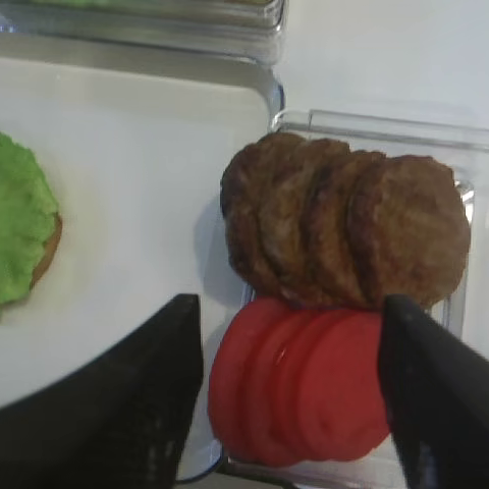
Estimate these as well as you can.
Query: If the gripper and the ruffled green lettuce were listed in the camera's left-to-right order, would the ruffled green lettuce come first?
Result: yes
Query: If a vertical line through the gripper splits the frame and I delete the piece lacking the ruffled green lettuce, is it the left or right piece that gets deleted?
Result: right
